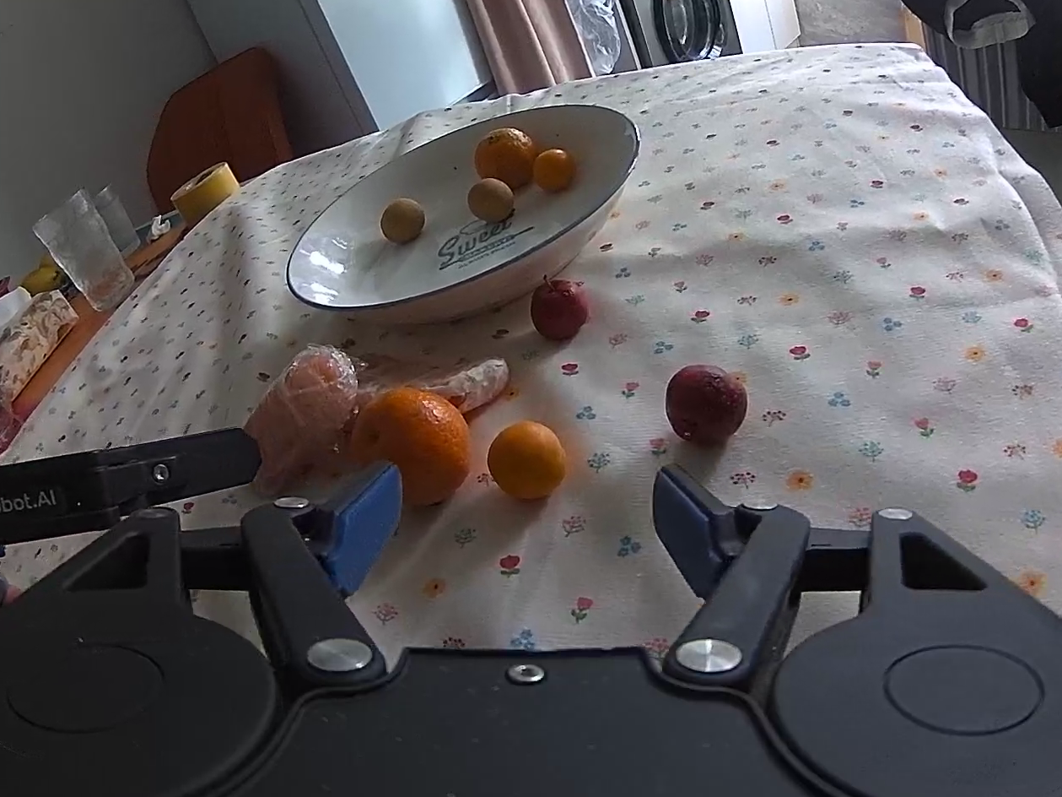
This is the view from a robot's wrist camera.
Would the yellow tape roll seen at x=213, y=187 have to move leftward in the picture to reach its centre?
No.

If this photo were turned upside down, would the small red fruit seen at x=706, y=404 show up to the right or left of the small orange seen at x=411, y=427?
Left.

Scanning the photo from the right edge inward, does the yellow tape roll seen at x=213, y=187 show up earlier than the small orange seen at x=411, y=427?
No.

